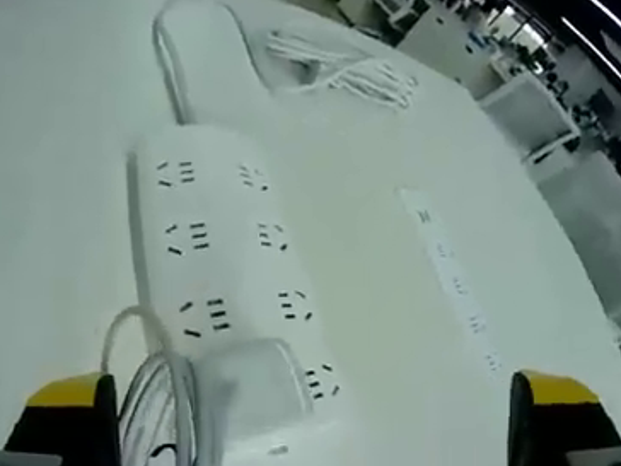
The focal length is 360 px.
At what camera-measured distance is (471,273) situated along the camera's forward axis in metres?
0.372

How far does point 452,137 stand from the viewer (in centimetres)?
57.6

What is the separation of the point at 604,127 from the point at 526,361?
4399 mm

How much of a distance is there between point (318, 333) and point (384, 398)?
0.082 meters

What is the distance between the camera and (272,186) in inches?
10.05

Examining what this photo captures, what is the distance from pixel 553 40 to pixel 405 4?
2.484 m

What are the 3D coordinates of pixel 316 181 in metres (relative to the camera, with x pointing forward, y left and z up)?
(0.316, -0.005, 0.045)

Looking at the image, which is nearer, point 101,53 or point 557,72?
point 101,53

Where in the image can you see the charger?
[256,396]

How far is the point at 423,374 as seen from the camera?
0.261 meters

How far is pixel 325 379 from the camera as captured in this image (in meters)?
0.184

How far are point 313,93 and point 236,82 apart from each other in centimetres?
10.0

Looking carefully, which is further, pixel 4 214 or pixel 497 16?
pixel 497 16

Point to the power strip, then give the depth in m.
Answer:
[222, 268], 0.190 m

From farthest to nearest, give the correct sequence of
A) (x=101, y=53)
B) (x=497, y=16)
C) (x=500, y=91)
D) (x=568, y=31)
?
(x=497, y=16), (x=568, y=31), (x=500, y=91), (x=101, y=53)

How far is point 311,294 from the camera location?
221 millimetres

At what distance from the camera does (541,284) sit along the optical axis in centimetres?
46.8

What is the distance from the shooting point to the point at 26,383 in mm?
124

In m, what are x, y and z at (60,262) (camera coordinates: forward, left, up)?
(0.167, 0.140, -0.017)
